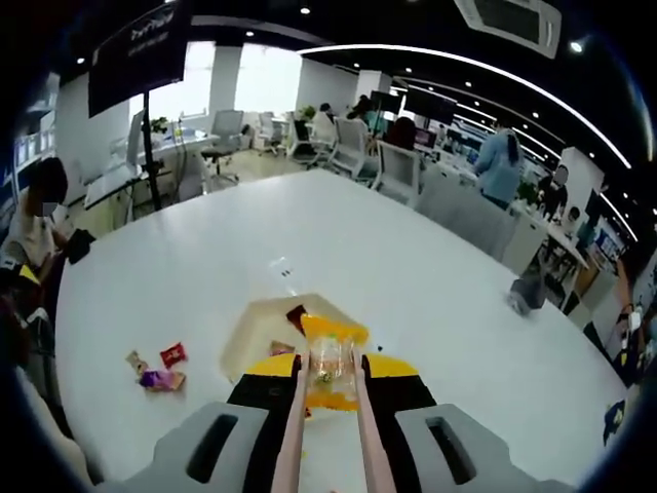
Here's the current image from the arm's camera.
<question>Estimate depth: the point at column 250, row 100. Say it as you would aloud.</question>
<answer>One hundred fifty inches</answer>
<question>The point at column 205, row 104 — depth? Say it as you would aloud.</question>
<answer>One hundred twenty-five inches</answer>
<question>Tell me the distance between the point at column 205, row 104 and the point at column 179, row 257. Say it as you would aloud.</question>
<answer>One hundred eighty-eight inches</answer>
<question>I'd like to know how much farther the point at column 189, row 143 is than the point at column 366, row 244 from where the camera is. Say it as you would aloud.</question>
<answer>Thirty-seven inches</answer>
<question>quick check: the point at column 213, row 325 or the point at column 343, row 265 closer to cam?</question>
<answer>The point at column 213, row 325</answer>
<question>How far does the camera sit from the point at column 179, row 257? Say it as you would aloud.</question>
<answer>Sixteen inches</answer>
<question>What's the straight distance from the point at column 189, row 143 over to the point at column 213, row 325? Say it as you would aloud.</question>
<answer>Seventy-nine inches</answer>
